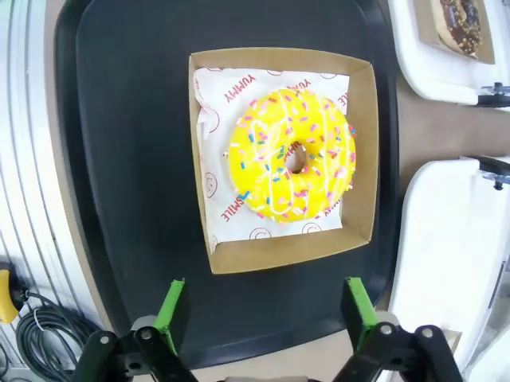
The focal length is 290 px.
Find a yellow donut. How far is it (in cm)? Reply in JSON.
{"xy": [288, 117], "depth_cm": 17.4}
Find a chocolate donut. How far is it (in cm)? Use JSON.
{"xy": [456, 16], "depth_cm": 20.4}
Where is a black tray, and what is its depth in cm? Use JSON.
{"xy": [128, 49], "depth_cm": 17.5}
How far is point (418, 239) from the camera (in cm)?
26.4
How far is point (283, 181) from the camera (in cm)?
18.4
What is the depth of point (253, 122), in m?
0.173
